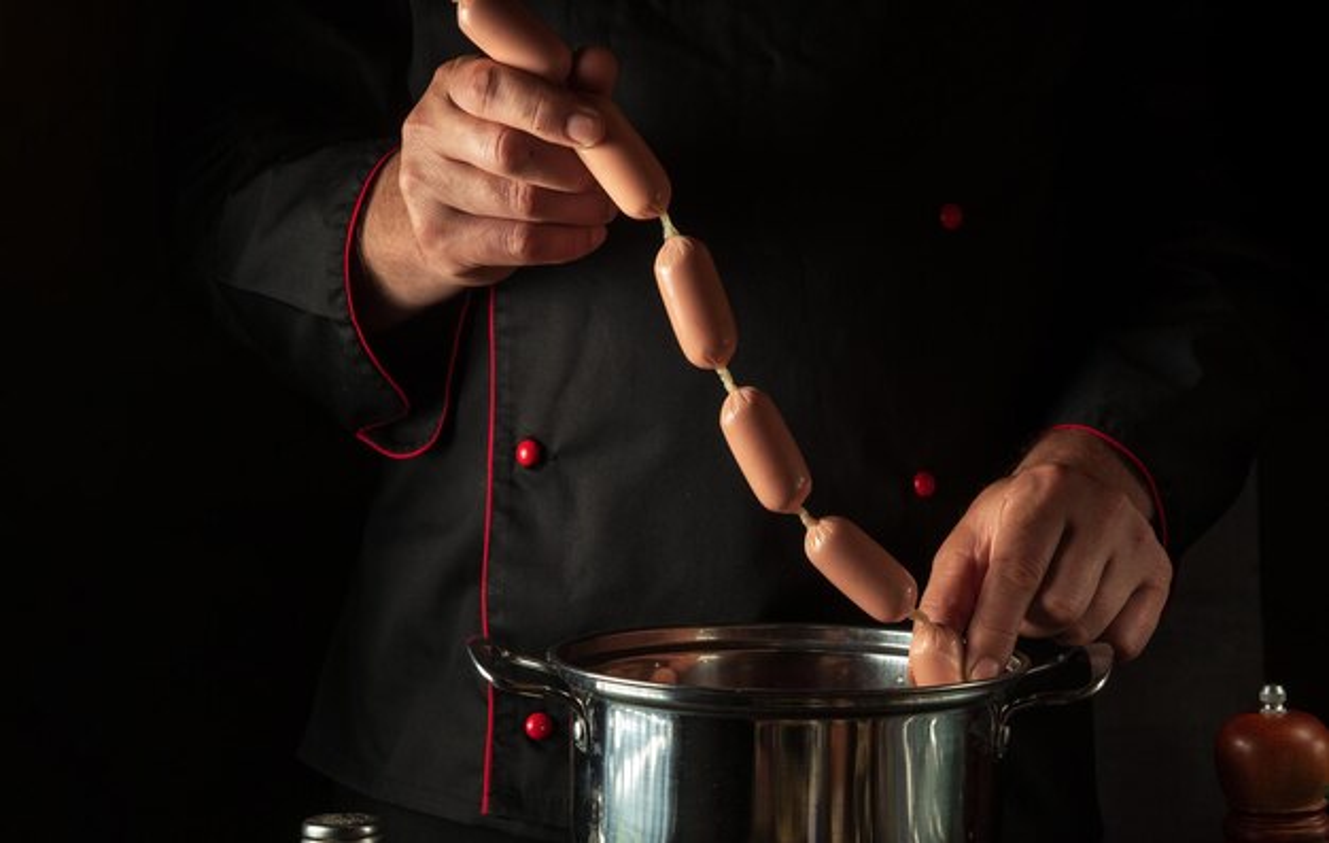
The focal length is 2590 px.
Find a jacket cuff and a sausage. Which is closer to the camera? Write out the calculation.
Jacket cuff: pixel (406, 389), depth ≈ 132.7 cm
Sausage: pixel (697, 302), depth ≈ 107.8 cm
Compare the depths: 107.8 < 132.7
Closer: sausage
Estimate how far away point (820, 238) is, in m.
1.268
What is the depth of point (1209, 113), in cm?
140.2
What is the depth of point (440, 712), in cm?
130.8
